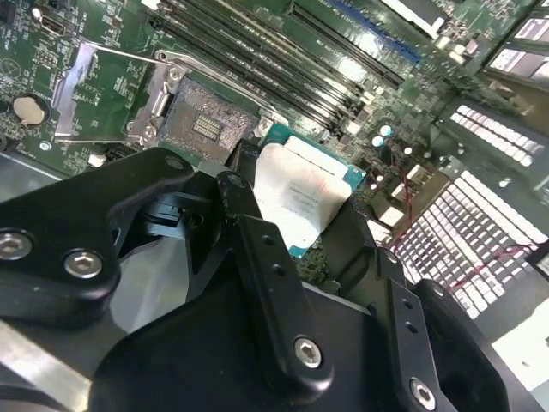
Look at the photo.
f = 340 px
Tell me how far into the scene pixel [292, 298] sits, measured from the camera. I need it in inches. Its depth is about 2.9 inches.
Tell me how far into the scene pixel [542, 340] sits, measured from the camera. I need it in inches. Its depth is about 5.8 inches.
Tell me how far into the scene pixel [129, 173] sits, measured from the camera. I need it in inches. Its depth is about 3.6 inches.
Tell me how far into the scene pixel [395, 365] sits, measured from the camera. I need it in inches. Its depth is about 2.9 inches.
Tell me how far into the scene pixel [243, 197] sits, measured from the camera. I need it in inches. Its depth is about 4.2 inches.
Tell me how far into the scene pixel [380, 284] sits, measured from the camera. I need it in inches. Its depth is about 4.1 inches.
